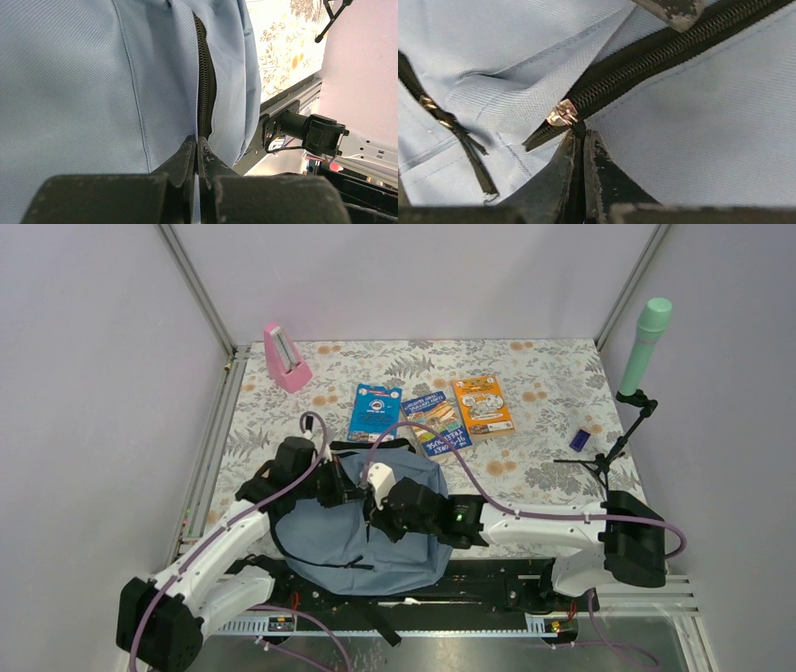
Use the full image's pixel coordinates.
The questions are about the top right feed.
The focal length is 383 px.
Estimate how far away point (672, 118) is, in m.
0.187
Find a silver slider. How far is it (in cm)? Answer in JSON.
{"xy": [563, 112], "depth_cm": 18.7}
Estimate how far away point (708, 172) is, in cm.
18.8
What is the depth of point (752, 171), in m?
0.185
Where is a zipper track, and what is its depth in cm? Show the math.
Location: (736, 9)
Opposite edges: (722, 0), (739, 31)
Size in pixels = √((739 - 722)² + (31 - 0)²) = 35 px
Actual size ≈ 1.6 cm
Depth = focal length × actual size / size in pixels = 383 × 1.6 / 35 = 17.5 cm
